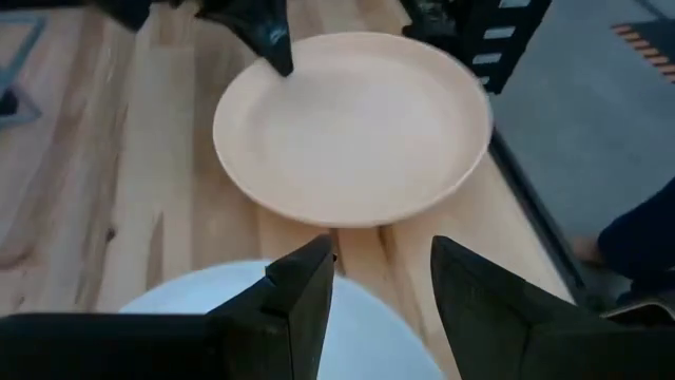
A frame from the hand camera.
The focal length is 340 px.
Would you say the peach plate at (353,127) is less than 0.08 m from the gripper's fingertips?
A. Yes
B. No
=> B
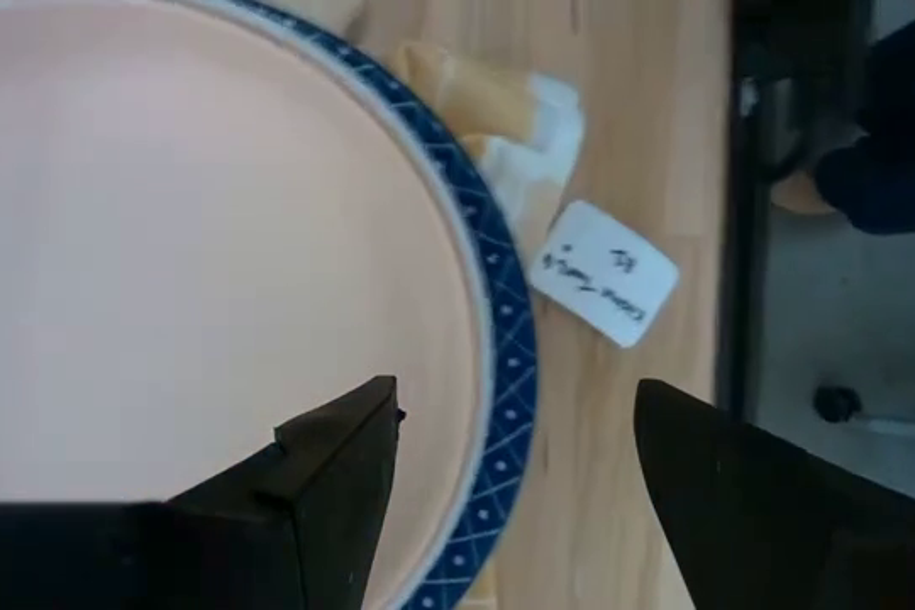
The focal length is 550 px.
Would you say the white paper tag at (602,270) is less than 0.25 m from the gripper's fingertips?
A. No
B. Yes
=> B
